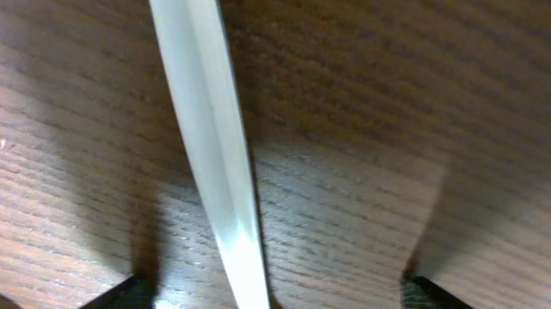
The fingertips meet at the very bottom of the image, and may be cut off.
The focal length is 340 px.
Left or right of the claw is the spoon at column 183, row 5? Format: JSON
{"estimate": "left"}
